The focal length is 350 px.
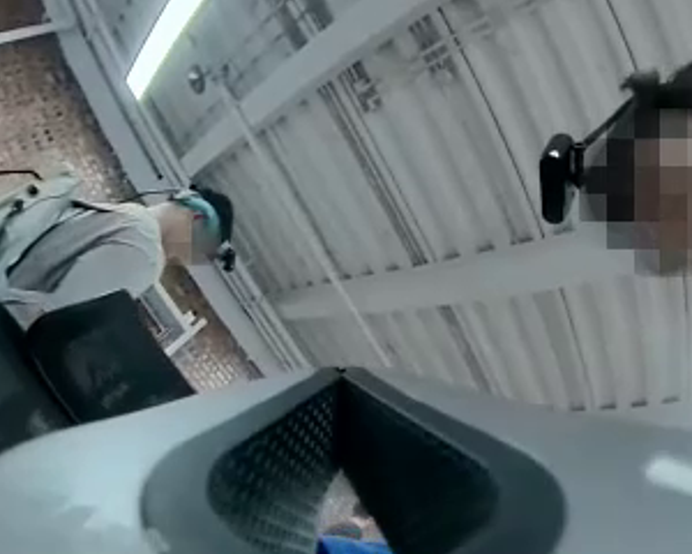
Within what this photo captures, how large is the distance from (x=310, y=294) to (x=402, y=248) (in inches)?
38.59

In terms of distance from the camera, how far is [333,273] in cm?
249.9

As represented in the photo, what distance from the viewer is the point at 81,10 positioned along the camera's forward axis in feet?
6.555

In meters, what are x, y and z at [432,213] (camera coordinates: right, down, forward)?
(0.531, -0.374, 2.075)

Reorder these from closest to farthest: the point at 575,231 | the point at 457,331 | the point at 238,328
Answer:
the point at 575,231
the point at 457,331
the point at 238,328

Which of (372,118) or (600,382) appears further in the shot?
(600,382)

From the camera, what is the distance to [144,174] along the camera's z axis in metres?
2.619

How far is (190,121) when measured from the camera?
8.375 ft

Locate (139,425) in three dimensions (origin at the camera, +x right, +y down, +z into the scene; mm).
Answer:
(-49, 39, 78)

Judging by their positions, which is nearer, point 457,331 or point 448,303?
point 448,303

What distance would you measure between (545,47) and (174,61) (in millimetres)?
2629

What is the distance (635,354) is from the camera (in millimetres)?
1954

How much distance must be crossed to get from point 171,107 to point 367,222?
200.5 centimetres

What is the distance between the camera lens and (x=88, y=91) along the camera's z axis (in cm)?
226.1

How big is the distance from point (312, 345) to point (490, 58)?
2.757 m

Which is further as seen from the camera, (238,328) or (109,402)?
(238,328)

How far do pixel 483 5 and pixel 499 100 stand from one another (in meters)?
0.464

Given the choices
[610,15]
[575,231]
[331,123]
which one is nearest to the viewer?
[610,15]

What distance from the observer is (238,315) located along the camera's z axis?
313.1 cm

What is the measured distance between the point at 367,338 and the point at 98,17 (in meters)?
3.385

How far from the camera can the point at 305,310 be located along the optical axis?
290.9 cm

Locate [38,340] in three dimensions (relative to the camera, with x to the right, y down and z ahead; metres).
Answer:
(-0.320, 0.086, 0.304)

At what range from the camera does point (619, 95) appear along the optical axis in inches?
47.29
